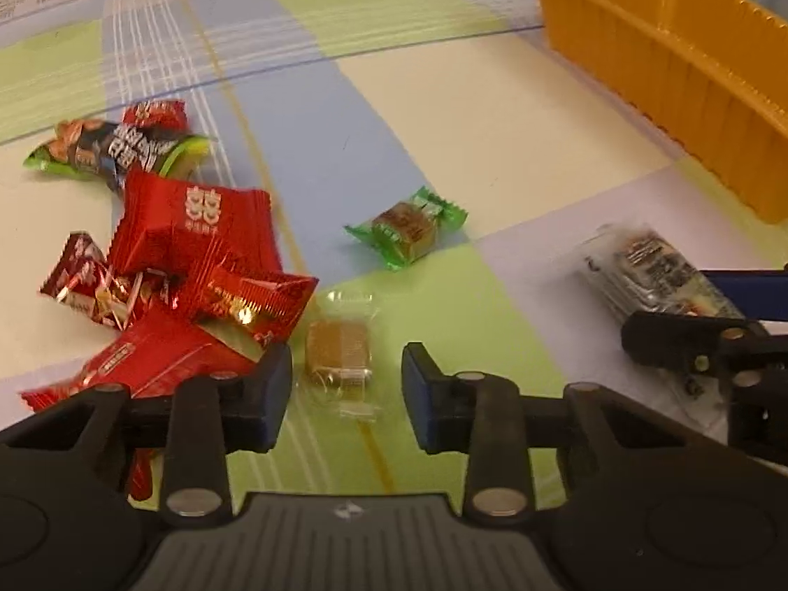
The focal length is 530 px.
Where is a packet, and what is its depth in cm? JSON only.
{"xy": [405, 233], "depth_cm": 20.0}
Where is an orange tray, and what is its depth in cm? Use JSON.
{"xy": [681, 72], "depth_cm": 23.2}
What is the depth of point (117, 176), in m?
0.22
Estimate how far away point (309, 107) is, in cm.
28.7
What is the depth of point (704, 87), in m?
0.22
